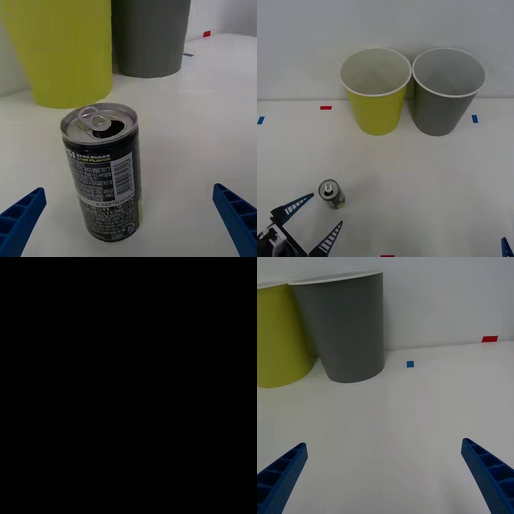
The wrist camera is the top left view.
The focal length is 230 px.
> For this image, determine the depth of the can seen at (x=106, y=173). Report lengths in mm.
144 mm
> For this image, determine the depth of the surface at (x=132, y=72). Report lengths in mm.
513 mm
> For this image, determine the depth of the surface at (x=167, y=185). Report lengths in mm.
230 mm
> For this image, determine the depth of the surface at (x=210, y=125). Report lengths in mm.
324 mm
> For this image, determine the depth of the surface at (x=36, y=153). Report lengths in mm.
298 mm
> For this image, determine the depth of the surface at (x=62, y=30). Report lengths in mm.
331 mm
